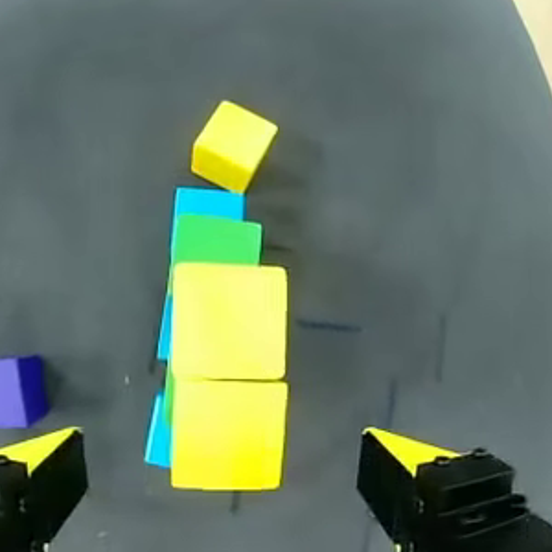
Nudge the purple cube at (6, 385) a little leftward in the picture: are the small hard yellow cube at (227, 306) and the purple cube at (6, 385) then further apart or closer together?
further apart

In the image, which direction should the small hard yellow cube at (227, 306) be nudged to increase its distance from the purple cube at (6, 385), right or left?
right

